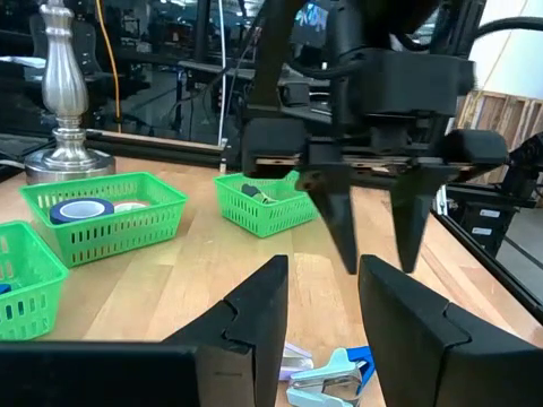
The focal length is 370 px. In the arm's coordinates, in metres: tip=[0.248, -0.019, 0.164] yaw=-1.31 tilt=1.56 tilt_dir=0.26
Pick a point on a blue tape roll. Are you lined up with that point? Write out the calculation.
Blue tape roll: at (77, 209)
Going straight down, the gripper lands: below the picture
Offset right in the picture ≈ -0.229 m
Offset up in the picture ≈ 0.282 m
Picture right, in the arm's axes = (cos(yaw), sin(yaw)) = (cos(-1.31), sin(-1.31)) = (0.258, -0.966)
Picture up, in the arm's axes = (-sin(yaw), cos(yaw)) = (0.966, 0.258)
Move = offset right × picture right + offset up × picture up = -0.229 × (0.258, -0.966) + 0.282 × (0.966, 0.258) = (0.213, 0.294) m
Goal = tip + move = (0.248, -0.019) + (0.213, 0.294) = (0.461, 0.275) m
Length of the move = √(0.213² + 0.294²) = 0.363 m
Lined up (within 0.02 m)? 0.363 ≥ 0.02, so no
